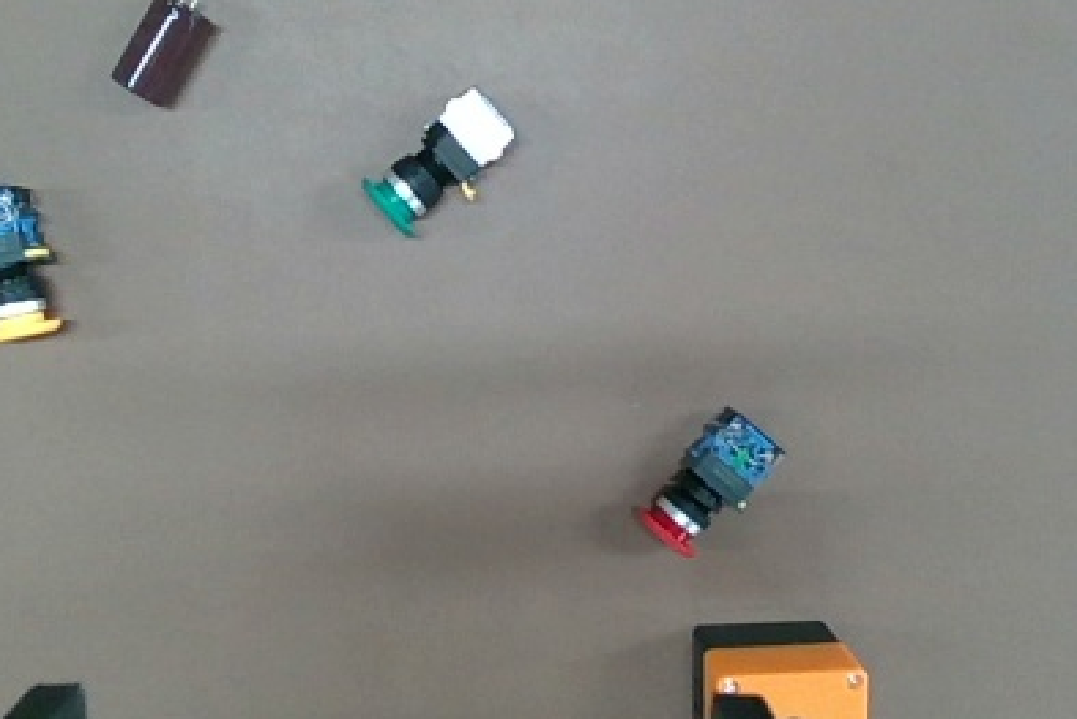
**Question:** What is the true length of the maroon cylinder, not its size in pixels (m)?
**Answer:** Roughly 0.055 m

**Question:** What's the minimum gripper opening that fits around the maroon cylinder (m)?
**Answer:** Roughly 0.033 m

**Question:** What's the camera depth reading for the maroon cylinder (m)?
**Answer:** Roughly 0.526 m

